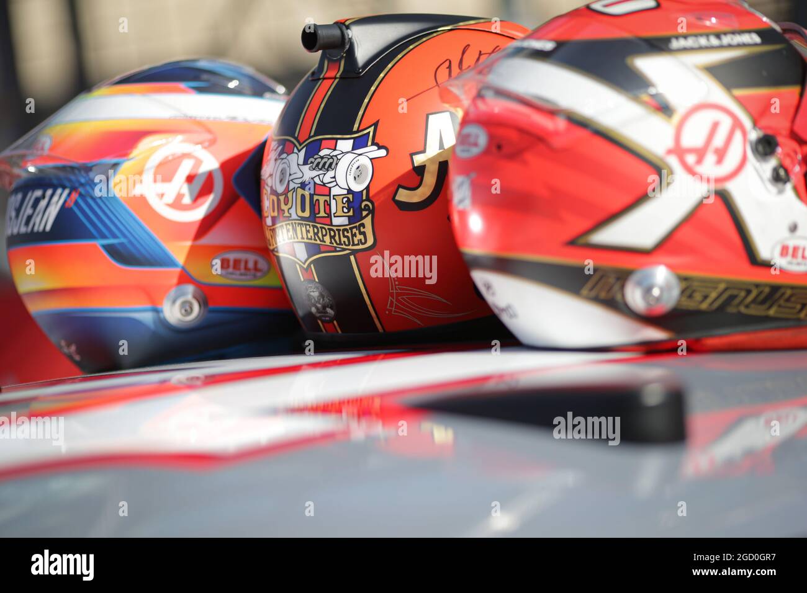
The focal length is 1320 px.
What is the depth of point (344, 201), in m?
1.022
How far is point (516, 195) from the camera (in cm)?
91.9
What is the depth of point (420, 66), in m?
1.034
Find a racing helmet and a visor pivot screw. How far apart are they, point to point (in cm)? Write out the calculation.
Racing helmet: at (375, 179), depth ≈ 101.1 cm
Visor pivot screw: at (652, 290), depth ≈ 89.6 cm
Offset in the image plane ≈ 20.9 cm
Depth offset = 101.1 − 89.6 = 11.5 cm
Total distance = √(offset in the image plane² + depth offset²) = √(20.9² + 11.5²) = 23.9 cm
